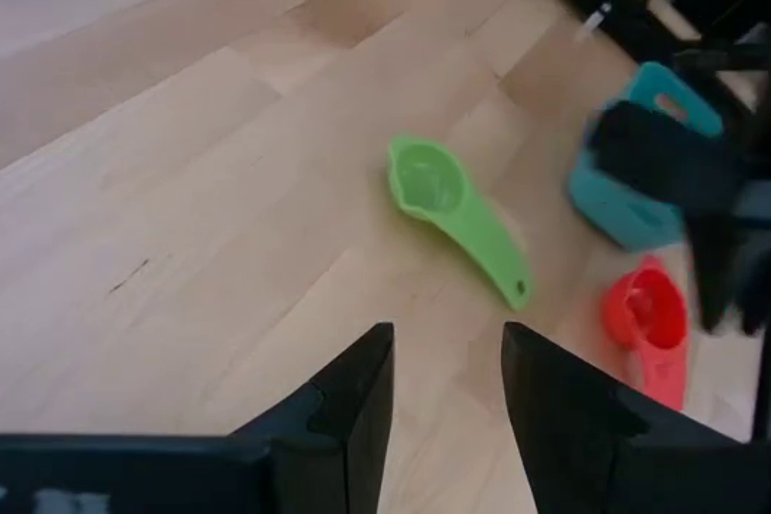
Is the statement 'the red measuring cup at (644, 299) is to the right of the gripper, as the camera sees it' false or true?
true
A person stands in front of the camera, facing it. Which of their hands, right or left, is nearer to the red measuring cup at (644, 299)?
left
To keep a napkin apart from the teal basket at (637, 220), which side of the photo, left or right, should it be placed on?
left
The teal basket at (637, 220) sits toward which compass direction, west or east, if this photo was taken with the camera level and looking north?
east
